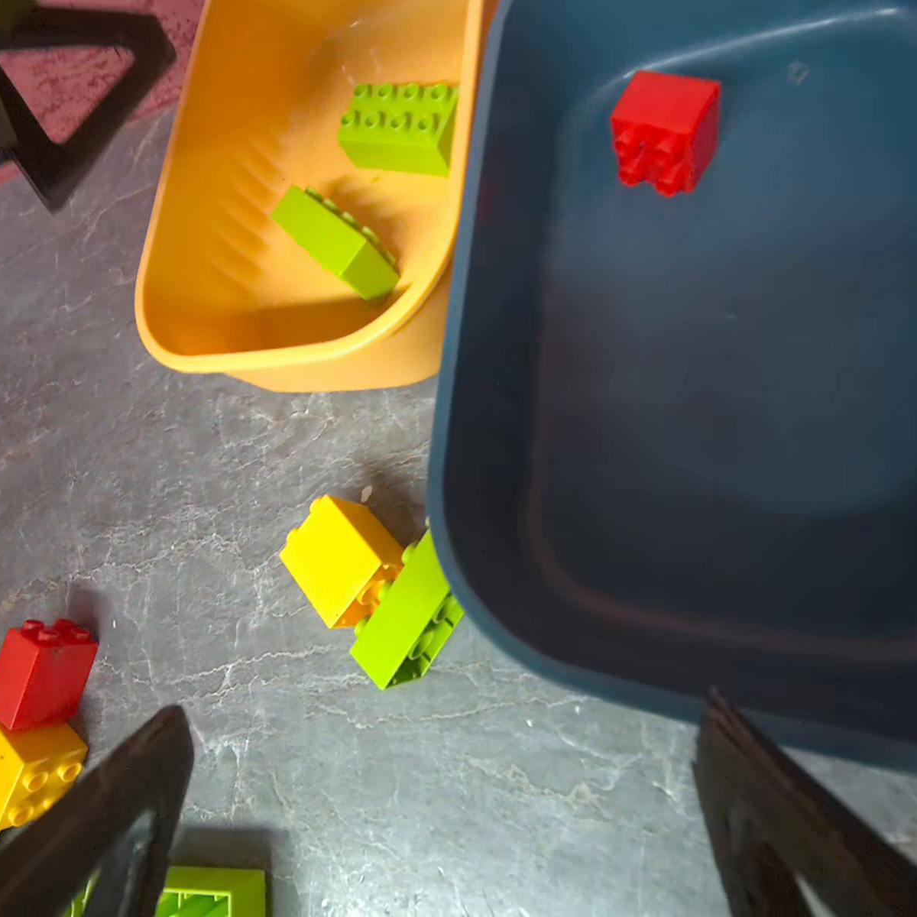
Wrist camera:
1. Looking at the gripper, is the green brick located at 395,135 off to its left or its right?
Left.
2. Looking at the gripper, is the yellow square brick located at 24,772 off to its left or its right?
Left.
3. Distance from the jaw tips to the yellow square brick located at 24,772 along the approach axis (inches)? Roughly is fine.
4 inches.
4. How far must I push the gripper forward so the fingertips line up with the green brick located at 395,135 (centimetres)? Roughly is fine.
23 centimetres.
